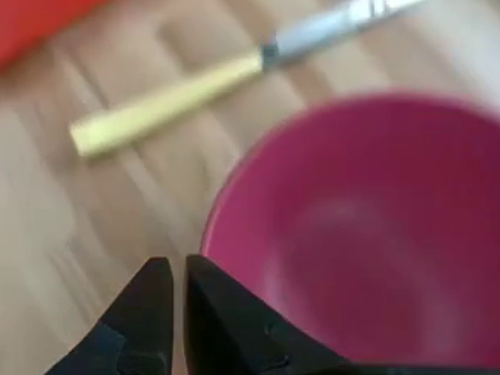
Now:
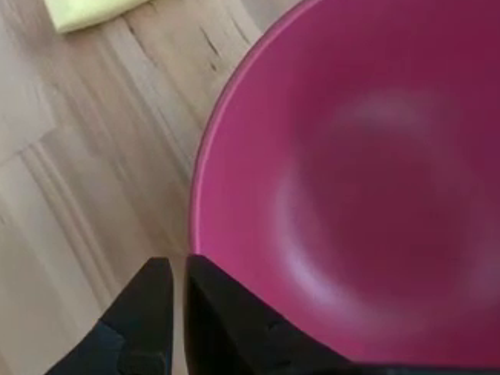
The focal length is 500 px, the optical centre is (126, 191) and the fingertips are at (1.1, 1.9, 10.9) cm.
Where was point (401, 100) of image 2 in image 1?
[360, 208]
